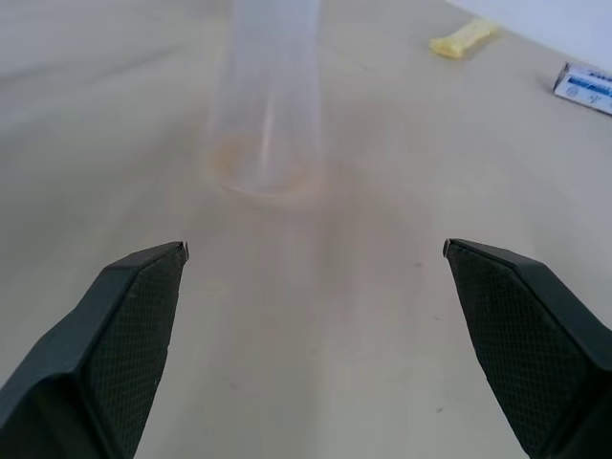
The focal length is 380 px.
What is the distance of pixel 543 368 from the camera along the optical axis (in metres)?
0.065

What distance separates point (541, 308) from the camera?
0.216 feet

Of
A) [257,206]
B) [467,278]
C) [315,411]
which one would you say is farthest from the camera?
[257,206]

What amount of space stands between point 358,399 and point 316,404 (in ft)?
0.063

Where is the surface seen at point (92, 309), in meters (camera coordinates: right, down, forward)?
(-0.035, 0.014, 0.064)

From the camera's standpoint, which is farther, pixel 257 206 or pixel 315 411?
pixel 257 206

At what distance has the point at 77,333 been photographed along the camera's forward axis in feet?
0.197

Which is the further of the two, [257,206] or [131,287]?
[257,206]

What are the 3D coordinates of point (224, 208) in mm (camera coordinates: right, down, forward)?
(-49, -13, 247)

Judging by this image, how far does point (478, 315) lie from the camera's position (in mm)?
86

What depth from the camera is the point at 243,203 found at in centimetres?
25.4

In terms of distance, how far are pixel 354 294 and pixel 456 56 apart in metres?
0.456

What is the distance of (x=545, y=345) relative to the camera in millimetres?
64

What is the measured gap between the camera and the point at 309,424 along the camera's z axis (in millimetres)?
161

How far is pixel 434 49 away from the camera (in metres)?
0.525

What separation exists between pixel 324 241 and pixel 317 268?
0.076 feet

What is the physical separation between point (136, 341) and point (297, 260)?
6.18 inches
